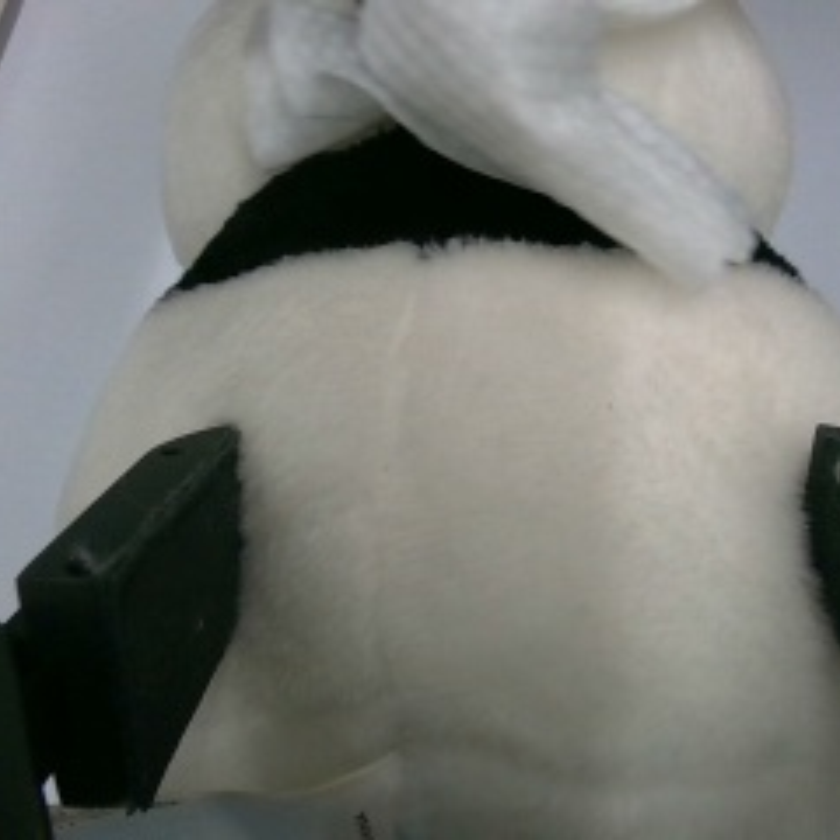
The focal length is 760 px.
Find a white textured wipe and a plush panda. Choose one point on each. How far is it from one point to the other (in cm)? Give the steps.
White textured wipe: pixel (477, 68), depth ≈ 10.1 cm
Plush panda: pixel (526, 411), depth ≈ 8.8 cm
Difference in the image plane ≈ 4.6 cm
Depth difference = 10.1 − 8.8 = 1.3 cm
Distance = √(difference in the image plane² + depth difference²) = √(4.6² + 1.3²) = 4.8 cm
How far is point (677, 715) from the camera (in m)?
0.08
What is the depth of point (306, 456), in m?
0.09
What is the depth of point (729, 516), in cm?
8.8
